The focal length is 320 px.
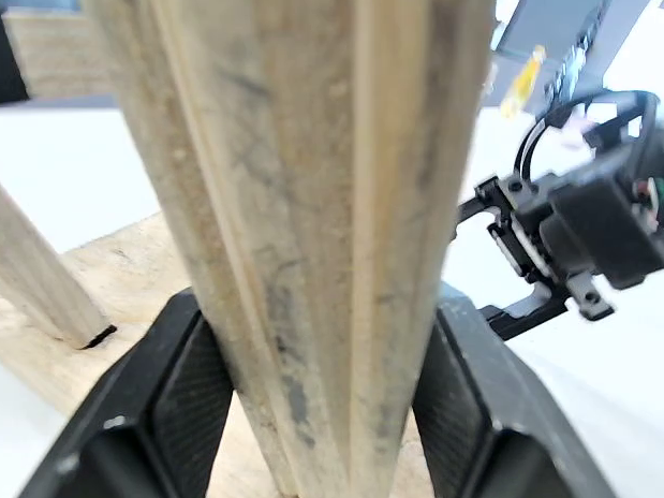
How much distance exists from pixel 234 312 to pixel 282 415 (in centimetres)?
3.0

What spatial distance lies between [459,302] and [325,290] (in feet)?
0.10

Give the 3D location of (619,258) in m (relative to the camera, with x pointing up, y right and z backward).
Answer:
(-0.003, 0.103, -0.117)

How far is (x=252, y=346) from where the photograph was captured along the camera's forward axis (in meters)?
0.06

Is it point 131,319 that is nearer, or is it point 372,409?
point 372,409

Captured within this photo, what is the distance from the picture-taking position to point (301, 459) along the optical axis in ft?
0.27

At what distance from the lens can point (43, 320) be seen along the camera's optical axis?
0.483 feet

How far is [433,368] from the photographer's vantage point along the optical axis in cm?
6.2

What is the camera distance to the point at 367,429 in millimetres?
66

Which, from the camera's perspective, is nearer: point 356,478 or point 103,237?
point 356,478

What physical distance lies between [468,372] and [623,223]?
10.3 centimetres

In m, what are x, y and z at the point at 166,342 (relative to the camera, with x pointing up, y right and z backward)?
(-0.018, -0.031, -0.060)

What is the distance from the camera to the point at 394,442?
7.0 centimetres

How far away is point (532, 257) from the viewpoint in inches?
6.00

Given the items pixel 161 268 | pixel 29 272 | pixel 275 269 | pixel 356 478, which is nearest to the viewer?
pixel 275 269

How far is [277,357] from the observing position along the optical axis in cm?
6.2

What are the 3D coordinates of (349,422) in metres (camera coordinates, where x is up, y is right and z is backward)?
(-0.036, 0.004, -0.067)

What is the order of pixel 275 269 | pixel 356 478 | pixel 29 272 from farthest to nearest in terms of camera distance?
pixel 29 272 → pixel 356 478 → pixel 275 269

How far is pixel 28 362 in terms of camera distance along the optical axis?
147 millimetres

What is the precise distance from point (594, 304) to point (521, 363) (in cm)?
11.9

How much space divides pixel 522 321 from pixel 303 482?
4.99 inches

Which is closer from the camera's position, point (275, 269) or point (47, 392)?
point (275, 269)

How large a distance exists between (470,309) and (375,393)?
2.5cm
